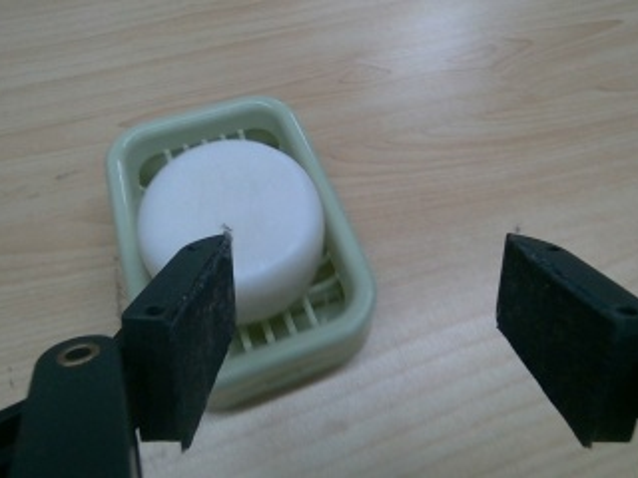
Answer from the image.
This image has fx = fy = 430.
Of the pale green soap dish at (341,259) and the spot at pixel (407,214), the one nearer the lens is the pale green soap dish at (341,259).
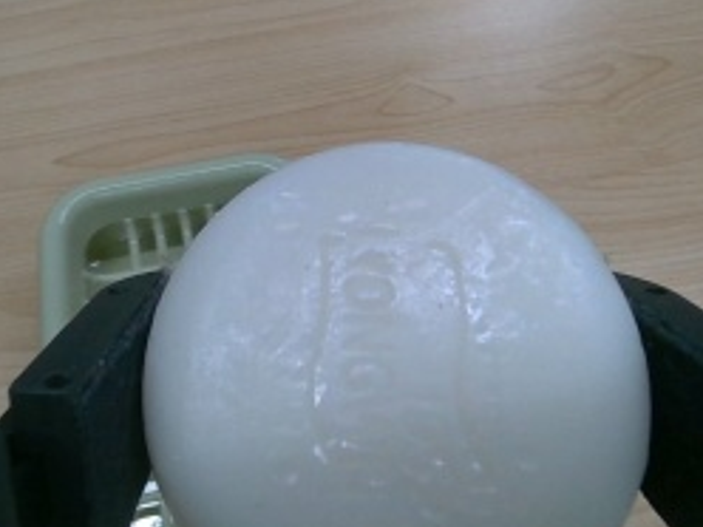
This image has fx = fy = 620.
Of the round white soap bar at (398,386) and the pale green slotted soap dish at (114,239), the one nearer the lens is the round white soap bar.
